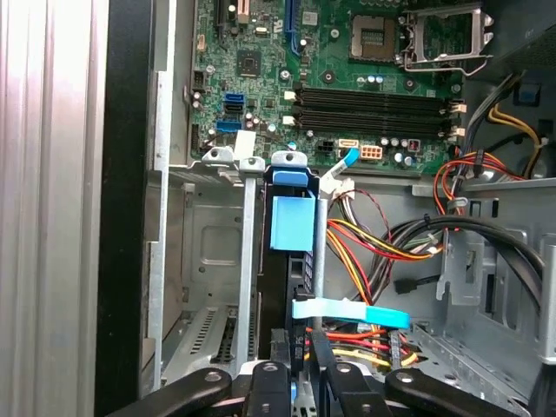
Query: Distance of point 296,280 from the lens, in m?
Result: Estimated at 0.173 metres.
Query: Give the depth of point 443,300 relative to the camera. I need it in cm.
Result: Close to 33.5 centimetres.
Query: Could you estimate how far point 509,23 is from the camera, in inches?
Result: 10.6 inches from the camera.
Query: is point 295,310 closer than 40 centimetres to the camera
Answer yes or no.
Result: Yes
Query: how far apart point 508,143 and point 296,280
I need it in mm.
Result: My estimate is 284 millimetres.
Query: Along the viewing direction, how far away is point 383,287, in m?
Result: I'd say 0.266 metres.
